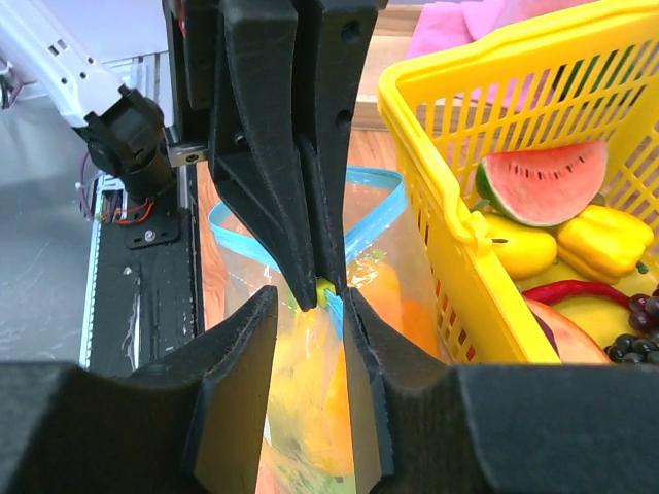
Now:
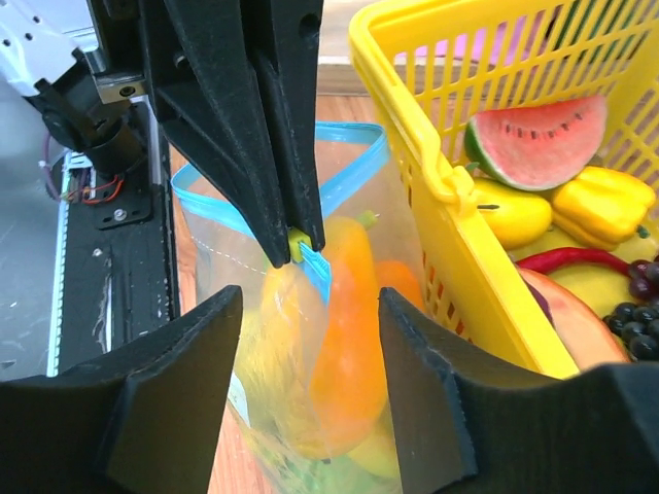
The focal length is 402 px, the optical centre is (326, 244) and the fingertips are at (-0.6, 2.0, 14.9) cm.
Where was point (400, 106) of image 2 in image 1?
[423, 154]
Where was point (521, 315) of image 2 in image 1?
[529, 344]
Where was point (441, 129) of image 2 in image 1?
[456, 168]
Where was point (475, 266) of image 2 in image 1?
[488, 298]
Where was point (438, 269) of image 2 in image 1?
[451, 298]
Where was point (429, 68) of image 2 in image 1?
[447, 115]
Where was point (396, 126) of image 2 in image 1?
[420, 171]
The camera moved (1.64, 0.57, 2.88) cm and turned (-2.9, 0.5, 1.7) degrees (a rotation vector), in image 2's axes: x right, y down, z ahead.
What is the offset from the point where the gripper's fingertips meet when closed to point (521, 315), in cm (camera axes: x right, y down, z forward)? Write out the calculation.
In image 1: (529, 344)
Lens distortion: small
With the camera's turn undone = (529, 344) rotated by (2.9, -0.5, -1.7) degrees = (525, 316)
Parallax in x = 525 − 521 = 4 px, too small to triangulate
Estimated depth ≈ 16.7 cm
Right of the camera = (x − centre x) × depth ÷ focal length = (521 − 326) × 16.7 ÷ 402 = 8.1 cm
Down from the camera = (y − centre y) × depth ÷ focal length = (315 − 244) × 16.7 ÷ 402 = 2.9 cm
From the fingertips = (right, down, depth) − fingertips = (8.1, 2.9, 16.7) − (-0.6, 2.0, 14.9) = (8.7, 0.9, 1.8) cm
Between the fingers? no
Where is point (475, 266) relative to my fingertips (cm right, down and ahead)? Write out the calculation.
In image 1: (488, 298)
Lens distortion: small, but the parallax is too slight for a reliable depth
Estimated depth ≈ 18.4 cm
Right of the camera = (x − centre x) × depth ÷ focal length = (475 − 326) × 18.4 ÷ 402 = 6.8 cm
Down from the camera = (y − centre y) × depth ÷ focal length = (266 − 244) × 18.4 ÷ 402 = 1.0 cm
From the fingertips = (right, down, depth) − fingertips = (6.8, 1.0, 18.4) − (-0.6, 2.0, 14.9) = (7.4, -1.0, 3.5) cm
Between the fingers? no
